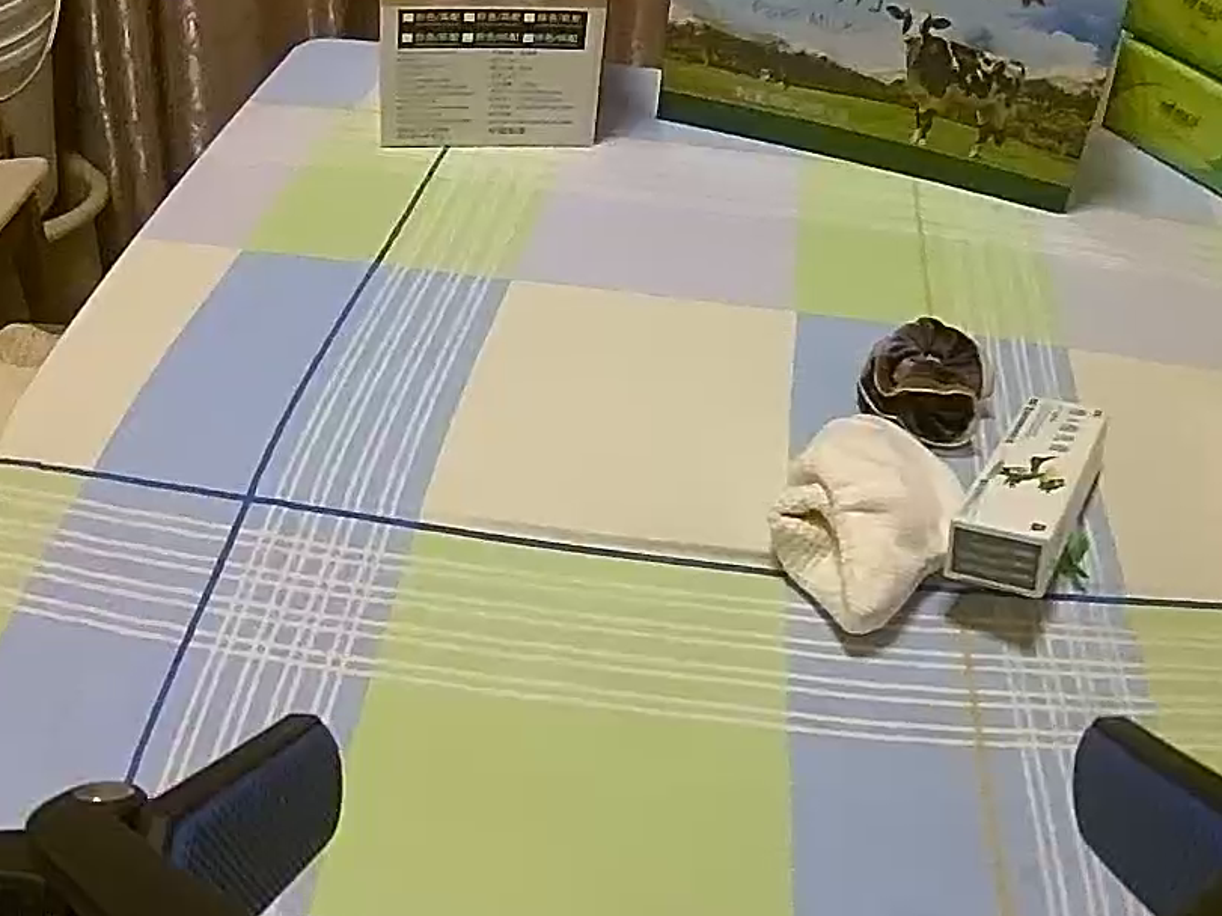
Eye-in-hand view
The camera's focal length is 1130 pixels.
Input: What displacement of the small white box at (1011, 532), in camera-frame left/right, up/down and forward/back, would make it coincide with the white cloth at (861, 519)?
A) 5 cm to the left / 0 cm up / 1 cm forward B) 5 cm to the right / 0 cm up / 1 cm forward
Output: A
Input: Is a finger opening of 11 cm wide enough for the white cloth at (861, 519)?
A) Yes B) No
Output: A
